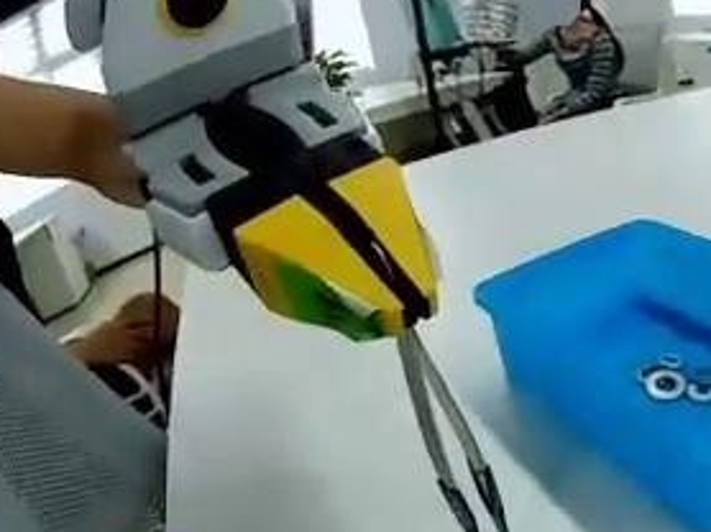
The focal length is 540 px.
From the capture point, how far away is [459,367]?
300 mm

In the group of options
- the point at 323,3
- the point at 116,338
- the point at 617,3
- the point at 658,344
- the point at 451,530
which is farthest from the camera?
the point at 323,3

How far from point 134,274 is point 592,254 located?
4172mm

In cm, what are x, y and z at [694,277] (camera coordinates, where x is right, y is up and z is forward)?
(18.1, -0.3, 25.1)

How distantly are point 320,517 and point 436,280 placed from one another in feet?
0.503

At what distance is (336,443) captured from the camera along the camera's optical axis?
0.272m

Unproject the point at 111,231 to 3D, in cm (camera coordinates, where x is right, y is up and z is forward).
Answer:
(-213.6, 33.2, 434.7)

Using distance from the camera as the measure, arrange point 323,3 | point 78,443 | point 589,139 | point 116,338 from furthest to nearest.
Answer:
point 323,3 > point 116,338 > point 589,139 > point 78,443

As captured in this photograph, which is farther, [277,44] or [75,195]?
[75,195]

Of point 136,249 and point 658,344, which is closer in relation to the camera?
point 658,344

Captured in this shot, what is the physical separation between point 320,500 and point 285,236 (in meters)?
0.154

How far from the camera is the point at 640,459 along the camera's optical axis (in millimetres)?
169

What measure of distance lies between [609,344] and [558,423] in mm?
66

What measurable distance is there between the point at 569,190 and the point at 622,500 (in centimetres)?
41.6

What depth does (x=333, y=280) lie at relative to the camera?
0.404 feet

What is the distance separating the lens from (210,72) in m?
0.188

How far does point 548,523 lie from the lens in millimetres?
180

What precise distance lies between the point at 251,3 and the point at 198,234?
3.57 inches

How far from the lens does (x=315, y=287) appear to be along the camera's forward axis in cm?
12.8

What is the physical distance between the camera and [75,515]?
0.866ft

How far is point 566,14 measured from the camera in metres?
2.059

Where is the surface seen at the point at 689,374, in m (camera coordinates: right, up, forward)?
(0.159, -0.051, 0.220)

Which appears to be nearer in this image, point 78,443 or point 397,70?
point 78,443
